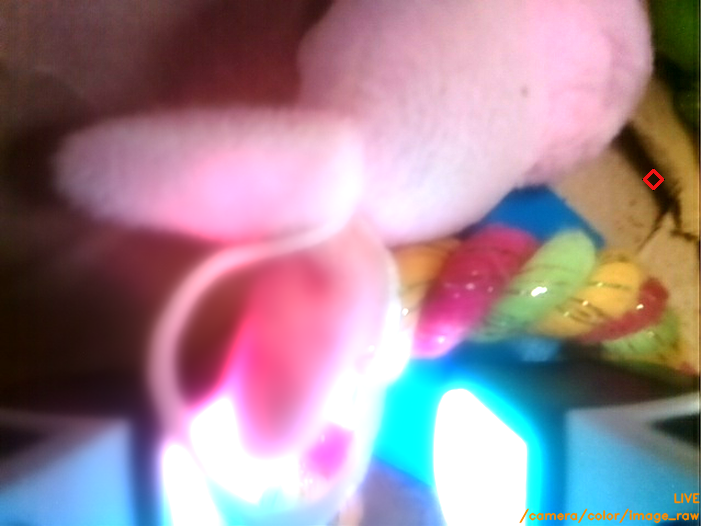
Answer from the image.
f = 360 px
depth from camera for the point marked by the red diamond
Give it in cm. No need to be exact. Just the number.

8

